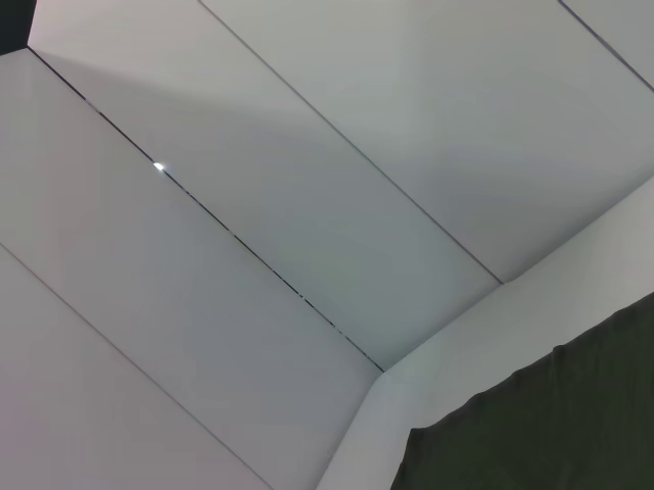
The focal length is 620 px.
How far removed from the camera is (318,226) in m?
1.292

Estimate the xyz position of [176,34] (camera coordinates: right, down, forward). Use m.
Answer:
(-0.303, -0.415, 1.211)

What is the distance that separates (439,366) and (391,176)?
355mm

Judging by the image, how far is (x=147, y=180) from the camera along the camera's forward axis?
1386 mm

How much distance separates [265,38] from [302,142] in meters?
0.201

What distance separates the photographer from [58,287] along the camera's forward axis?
1142mm

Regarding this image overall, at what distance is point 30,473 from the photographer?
37.35 inches

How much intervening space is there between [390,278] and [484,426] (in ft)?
1.791

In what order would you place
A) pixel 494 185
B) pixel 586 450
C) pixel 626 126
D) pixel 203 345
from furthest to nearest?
1. pixel 203 345
2. pixel 494 185
3. pixel 626 126
4. pixel 586 450

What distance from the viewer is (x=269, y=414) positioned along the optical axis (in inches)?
48.12

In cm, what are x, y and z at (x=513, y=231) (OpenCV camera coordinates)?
(31.5, -2.8, 108.4)

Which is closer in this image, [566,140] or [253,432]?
[566,140]

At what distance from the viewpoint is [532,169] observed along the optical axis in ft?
3.323

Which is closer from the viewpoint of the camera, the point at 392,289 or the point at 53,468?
the point at 53,468

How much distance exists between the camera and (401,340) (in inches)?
53.11

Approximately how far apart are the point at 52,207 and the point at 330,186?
548 millimetres

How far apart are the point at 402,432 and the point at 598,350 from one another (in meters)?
0.415

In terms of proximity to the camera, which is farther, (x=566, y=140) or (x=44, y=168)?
(x=44, y=168)

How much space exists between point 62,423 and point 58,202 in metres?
0.450

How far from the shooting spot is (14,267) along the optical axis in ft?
3.672

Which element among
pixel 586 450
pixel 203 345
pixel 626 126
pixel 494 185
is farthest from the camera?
pixel 203 345

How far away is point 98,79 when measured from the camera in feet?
4.506

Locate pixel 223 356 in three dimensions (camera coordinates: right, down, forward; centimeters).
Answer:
(-21.9, 21.9, 124.1)
